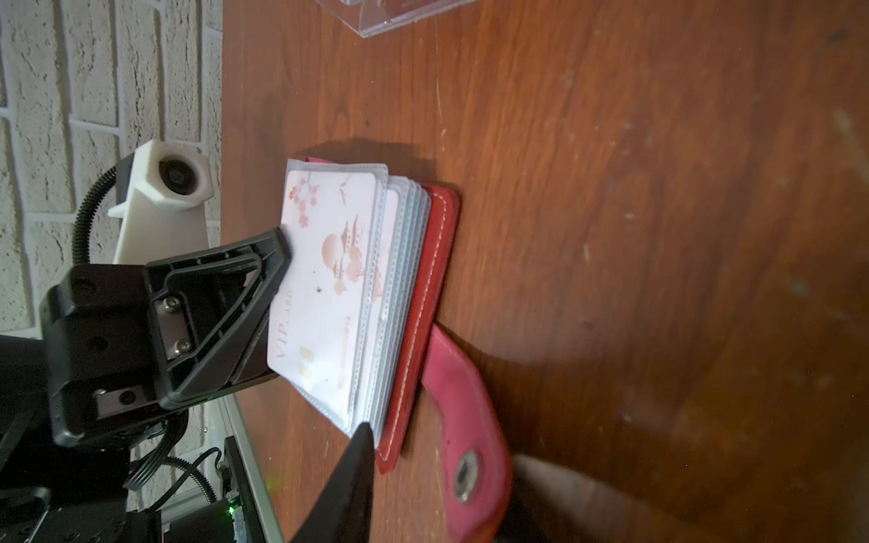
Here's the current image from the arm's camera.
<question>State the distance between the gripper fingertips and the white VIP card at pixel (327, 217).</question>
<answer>About 8.1 cm straight-line.</answer>
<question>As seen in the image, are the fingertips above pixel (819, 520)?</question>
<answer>Yes.</answer>
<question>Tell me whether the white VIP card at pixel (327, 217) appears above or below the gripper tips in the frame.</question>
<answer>In the frame, the white VIP card at pixel (327, 217) is above the gripper tips.</answer>
